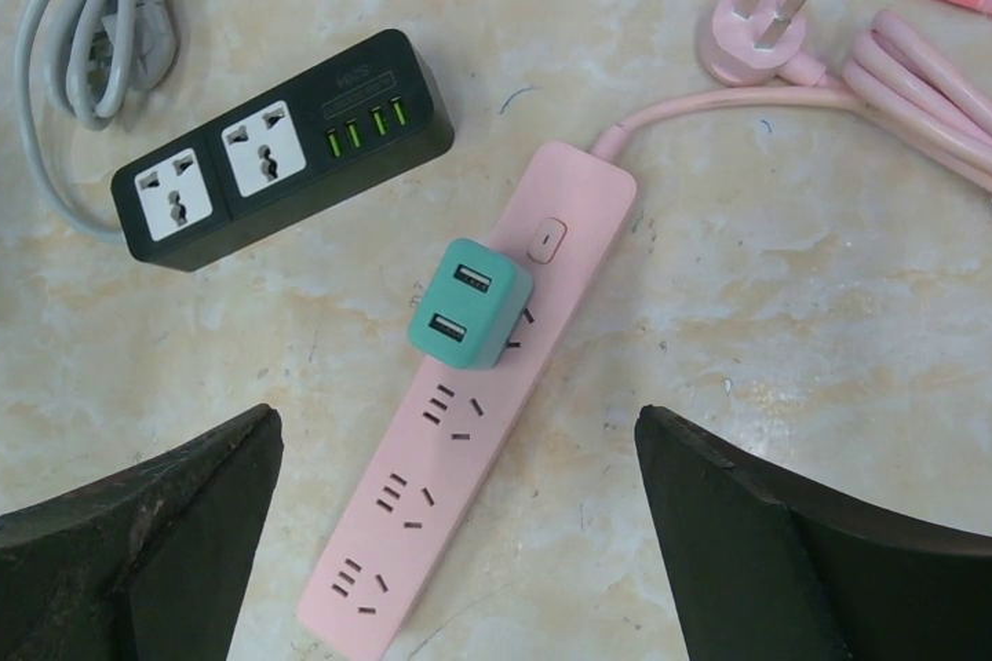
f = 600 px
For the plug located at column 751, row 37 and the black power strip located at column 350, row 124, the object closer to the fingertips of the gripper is the black power strip.
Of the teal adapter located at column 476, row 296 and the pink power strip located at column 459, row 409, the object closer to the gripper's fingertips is the teal adapter.
